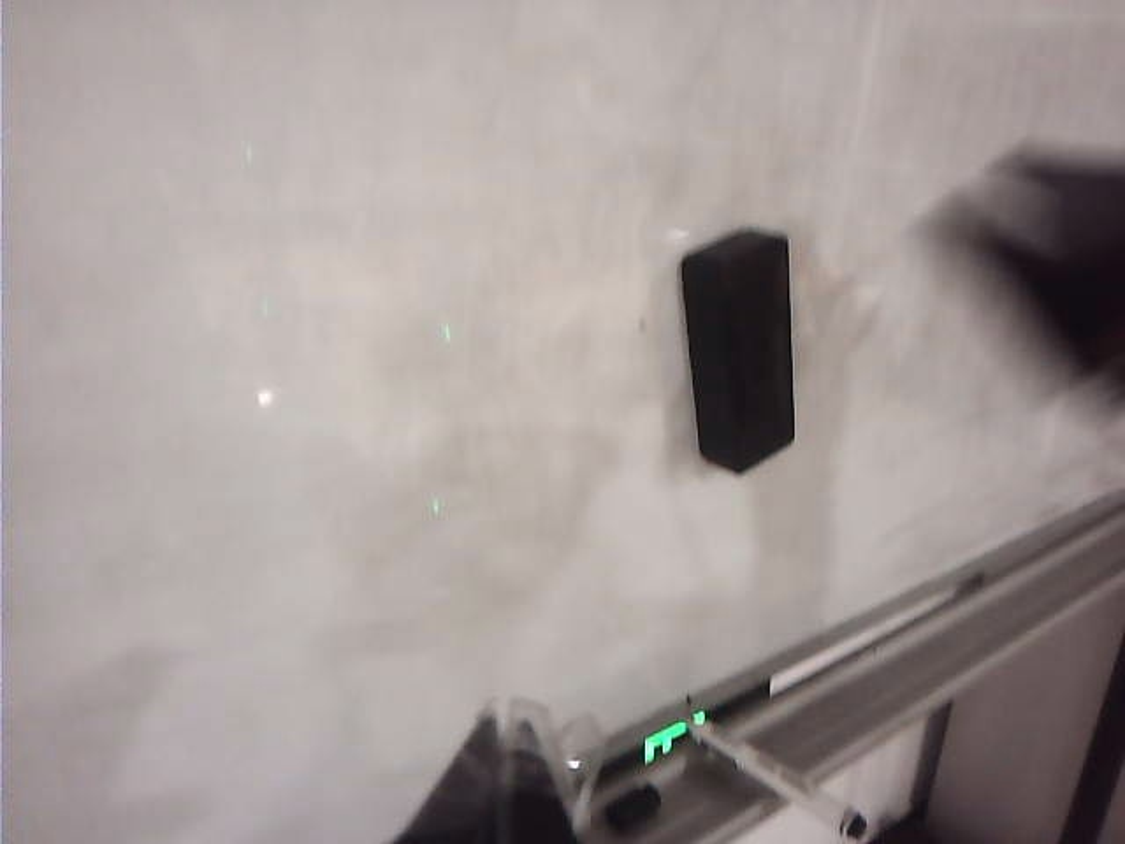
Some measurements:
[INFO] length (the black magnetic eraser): 13.4 cm.
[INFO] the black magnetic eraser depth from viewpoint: 41.2 cm.
